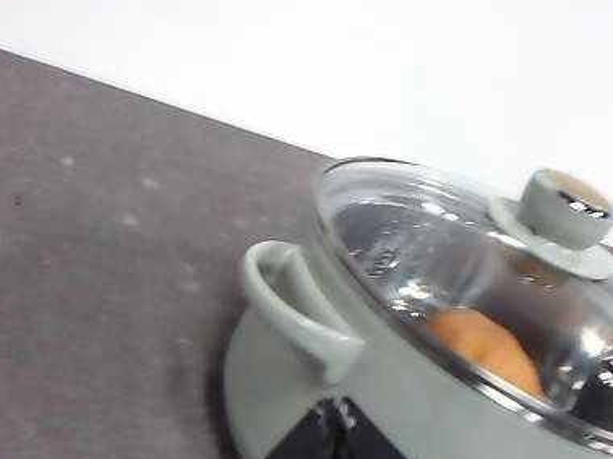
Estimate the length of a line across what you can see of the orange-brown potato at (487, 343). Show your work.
True size ≈ 6.2 cm
Edge pixels: (438, 313), (537, 374)
Size in the image = √((537 − 438)² + (374 − 313)²) = 116 px
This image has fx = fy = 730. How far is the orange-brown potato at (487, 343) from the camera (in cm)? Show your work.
Distance = focal length × true size ÷ size in the image = 730 × 6.2 ÷ 116 = 39.0 cm
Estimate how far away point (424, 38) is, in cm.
83.4
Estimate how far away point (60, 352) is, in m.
0.40
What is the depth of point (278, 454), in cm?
10.6
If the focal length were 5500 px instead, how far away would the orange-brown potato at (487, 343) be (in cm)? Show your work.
Distance = focal length × true size ÷ size in the image = 5500 × 6.2 ÷ 116 = 294.0 cm
